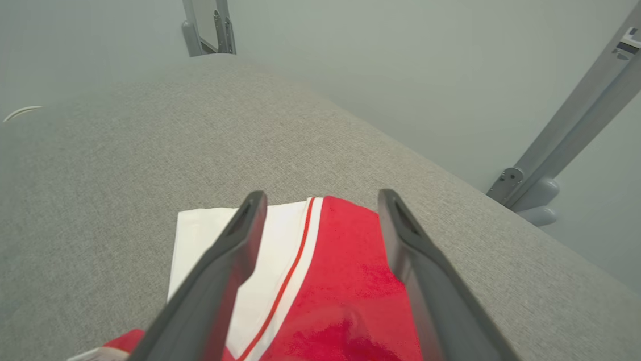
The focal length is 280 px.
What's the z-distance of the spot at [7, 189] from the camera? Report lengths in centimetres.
The spot at [7, 189] sits about 26.1 cm away.
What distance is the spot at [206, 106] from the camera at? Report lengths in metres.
Its depth is about 0.372 m.
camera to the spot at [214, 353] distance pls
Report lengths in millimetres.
Somewhere near 63 mm.
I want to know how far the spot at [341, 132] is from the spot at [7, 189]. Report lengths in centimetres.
That's roughly 36.9 cm.
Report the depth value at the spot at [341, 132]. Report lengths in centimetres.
Approximately 36.8 cm.
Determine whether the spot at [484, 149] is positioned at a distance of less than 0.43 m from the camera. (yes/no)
No
